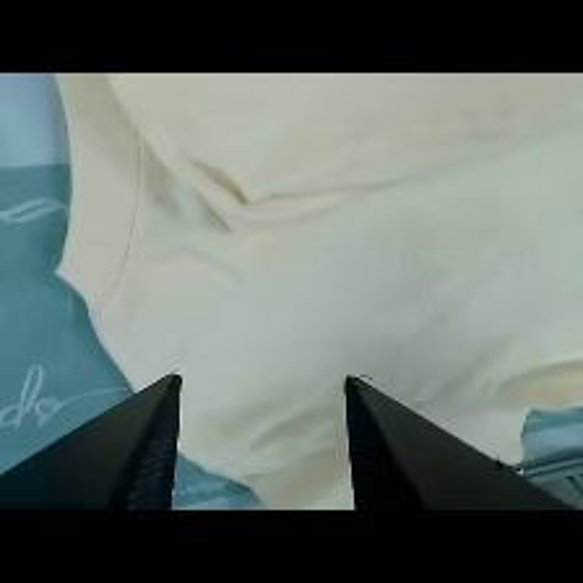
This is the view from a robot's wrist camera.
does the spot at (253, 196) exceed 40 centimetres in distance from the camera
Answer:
no
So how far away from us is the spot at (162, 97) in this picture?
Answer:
21.7 centimetres
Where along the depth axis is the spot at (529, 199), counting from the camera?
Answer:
30.4 centimetres
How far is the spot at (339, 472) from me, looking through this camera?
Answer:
41.4 centimetres
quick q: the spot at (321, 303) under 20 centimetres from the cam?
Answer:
no
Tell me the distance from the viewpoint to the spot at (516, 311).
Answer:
36.7 centimetres
